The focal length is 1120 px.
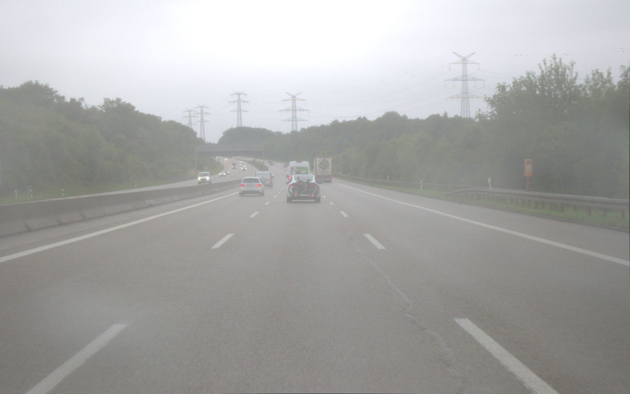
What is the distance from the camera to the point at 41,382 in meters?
8.41

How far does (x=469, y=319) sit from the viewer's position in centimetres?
1210

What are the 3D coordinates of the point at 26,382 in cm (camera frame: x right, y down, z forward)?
(-216, 142, 848)

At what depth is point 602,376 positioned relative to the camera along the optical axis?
866 cm

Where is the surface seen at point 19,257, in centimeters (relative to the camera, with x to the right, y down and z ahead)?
(-552, 120, 2113)

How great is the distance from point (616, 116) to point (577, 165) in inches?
196

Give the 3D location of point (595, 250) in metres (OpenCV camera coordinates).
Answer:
(5.81, 1.17, 23.13)

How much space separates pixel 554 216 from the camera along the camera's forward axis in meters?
40.9

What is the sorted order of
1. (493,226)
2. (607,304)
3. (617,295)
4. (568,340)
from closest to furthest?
(568,340)
(607,304)
(617,295)
(493,226)

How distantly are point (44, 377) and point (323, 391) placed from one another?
2154mm

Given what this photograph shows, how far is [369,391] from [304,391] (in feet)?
1.56

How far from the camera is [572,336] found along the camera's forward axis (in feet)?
35.8

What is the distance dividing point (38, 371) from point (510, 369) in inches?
147

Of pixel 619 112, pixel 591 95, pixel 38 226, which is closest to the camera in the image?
pixel 38 226

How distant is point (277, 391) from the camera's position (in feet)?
26.4

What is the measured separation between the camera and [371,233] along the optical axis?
97.9 ft

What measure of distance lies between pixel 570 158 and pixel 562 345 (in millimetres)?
50382

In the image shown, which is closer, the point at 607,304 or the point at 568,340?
the point at 568,340

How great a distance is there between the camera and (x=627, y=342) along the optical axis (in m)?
10.6

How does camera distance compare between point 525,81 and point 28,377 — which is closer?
point 28,377

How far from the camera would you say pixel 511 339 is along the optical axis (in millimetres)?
10637

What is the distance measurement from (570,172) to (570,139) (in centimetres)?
461
